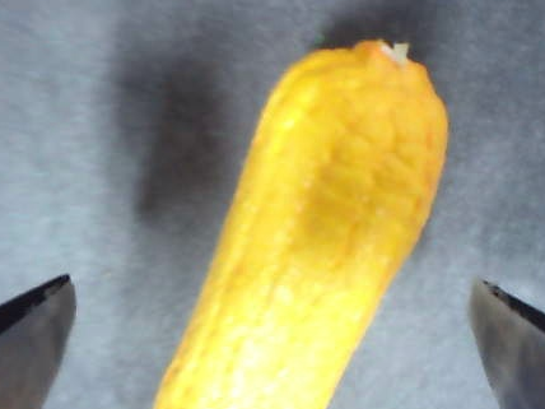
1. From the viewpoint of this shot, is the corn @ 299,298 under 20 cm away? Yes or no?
yes
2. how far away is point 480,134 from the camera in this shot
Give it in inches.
Point 480,134 sits about 5.6 in away.
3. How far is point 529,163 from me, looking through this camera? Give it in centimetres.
Close to 14.3 cm.
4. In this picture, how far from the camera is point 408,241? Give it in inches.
4.6 in or so.
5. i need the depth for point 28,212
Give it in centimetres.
Approximately 15.7 cm.
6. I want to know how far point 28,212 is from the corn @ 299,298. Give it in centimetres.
Looks like 8.4 cm.
